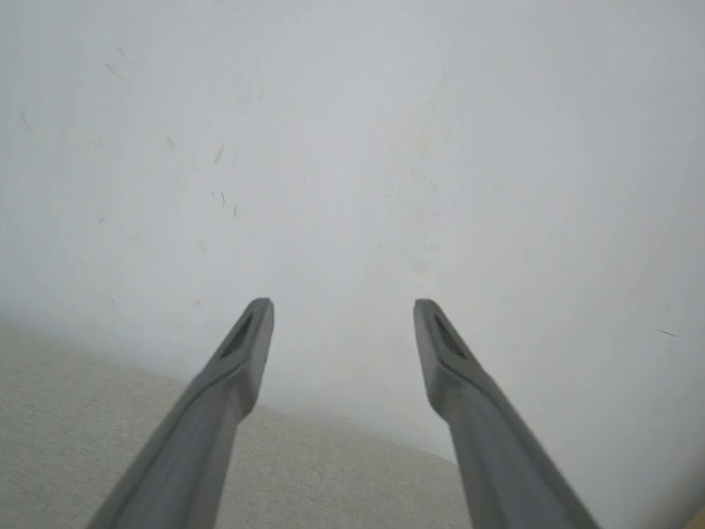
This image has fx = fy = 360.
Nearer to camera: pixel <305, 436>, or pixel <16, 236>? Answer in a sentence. Between pixel <305, 436> and pixel <16, 236>, the one that comes first in depth is pixel <305, 436>.
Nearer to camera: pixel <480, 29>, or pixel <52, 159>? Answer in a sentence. Between pixel <480, 29> and pixel <52, 159>, the one that comes first in depth is pixel <480, 29>.
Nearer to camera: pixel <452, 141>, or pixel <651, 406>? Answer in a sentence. Between pixel <452, 141> and pixel <651, 406>, the one that comes first in depth is pixel <452, 141>.
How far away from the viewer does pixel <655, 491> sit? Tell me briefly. The camera depth at pixel <655, 491> is 24.6 inches.
